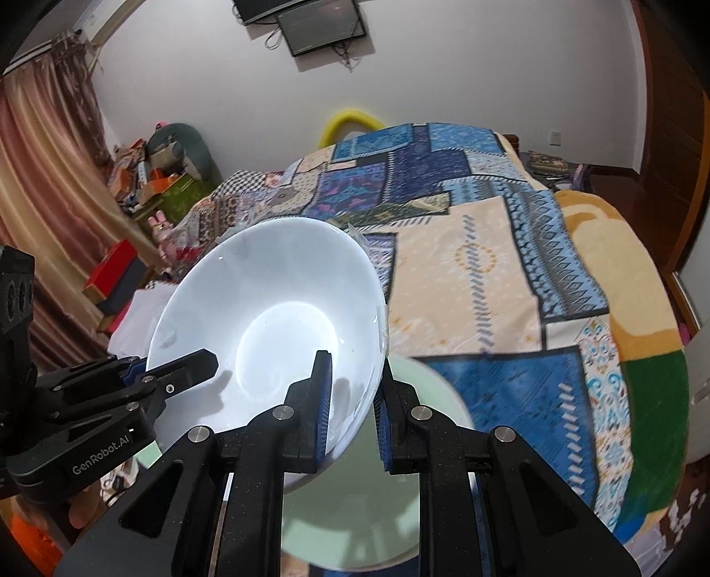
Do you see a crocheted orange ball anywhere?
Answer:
nope
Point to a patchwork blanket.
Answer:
(510, 275)
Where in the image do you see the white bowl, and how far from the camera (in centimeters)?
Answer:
(271, 320), 15.9 cm
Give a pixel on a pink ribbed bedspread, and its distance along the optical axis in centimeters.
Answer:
This photo doesn't show any pink ribbed bedspread.
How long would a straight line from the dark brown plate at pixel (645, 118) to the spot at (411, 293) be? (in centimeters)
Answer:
I can't tell, because I don't see any dark brown plate.
